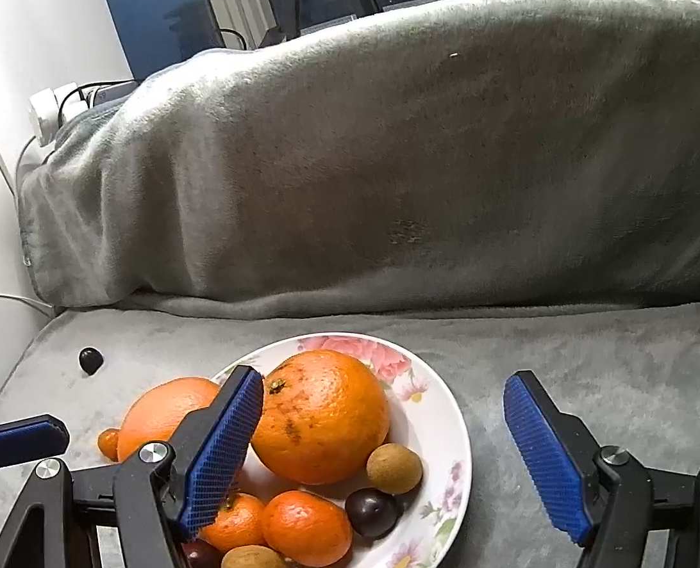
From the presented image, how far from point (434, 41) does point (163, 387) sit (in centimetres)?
22.0

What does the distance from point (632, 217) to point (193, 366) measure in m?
0.334

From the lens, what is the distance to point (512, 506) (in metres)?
0.154

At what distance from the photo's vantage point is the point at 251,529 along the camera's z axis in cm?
15.7

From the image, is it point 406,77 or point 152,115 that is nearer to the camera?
point 406,77

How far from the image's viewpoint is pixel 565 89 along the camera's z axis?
155mm

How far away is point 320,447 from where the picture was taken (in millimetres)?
163

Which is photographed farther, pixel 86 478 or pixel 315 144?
pixel 315 144

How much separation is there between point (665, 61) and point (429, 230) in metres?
0.174

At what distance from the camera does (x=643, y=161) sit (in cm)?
15.9

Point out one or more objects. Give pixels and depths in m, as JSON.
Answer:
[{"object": "floral plate", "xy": [441, 506], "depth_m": 0.147}]

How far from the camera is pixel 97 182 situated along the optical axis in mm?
295

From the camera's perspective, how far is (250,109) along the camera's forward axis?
0.699 feet

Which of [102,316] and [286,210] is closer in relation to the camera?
[286,210]

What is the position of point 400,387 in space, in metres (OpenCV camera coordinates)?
(0.027, 0.056, 0.208)

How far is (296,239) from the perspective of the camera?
0.273m

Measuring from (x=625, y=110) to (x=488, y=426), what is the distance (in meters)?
0.182

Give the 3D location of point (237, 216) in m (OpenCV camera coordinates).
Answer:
(-0.079, -0.047, 0.266)
